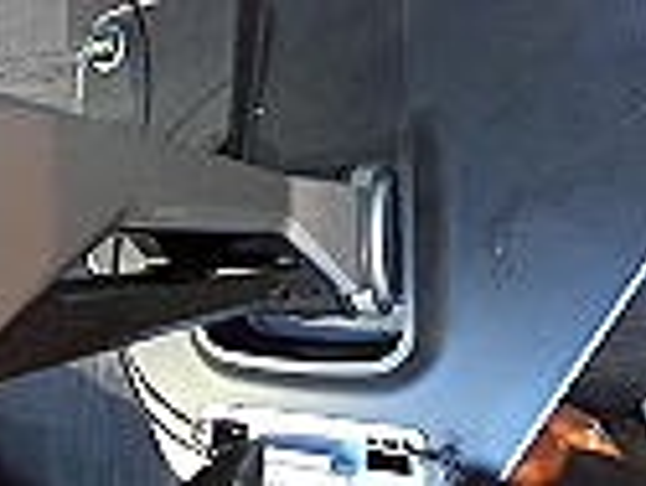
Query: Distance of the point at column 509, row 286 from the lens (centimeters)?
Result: 36.8
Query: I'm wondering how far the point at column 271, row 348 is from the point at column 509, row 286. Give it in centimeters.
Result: 22.7
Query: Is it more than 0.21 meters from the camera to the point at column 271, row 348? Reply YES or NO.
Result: YES
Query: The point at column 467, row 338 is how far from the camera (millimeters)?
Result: 376
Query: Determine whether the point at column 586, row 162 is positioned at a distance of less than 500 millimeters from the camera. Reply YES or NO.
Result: YES
